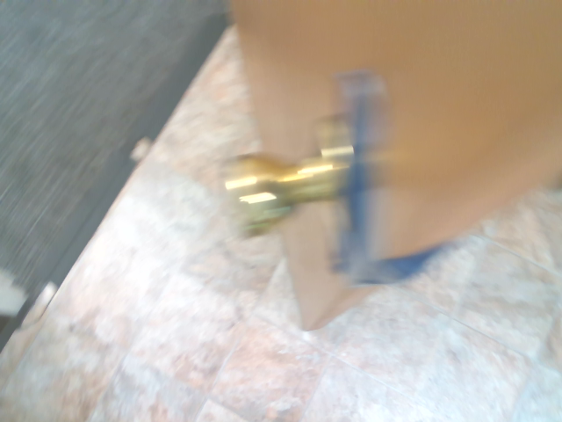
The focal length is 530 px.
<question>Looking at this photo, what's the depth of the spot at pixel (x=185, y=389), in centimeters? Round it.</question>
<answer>The spot at pixel (x=185, y=389) sits about 114 cm away.</answer>
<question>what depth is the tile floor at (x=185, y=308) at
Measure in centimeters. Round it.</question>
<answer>Close to 118 cm.</answer>
